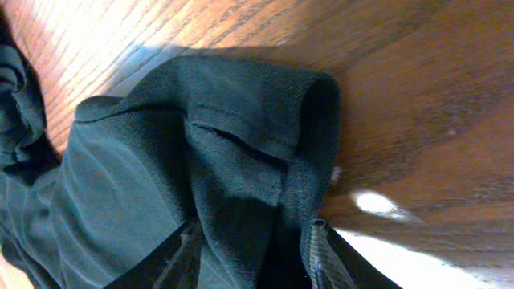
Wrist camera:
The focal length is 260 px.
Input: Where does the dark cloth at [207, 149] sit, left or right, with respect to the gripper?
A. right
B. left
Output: B. left
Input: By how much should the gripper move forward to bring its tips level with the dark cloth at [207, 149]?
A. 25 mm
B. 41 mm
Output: A. 25 mm
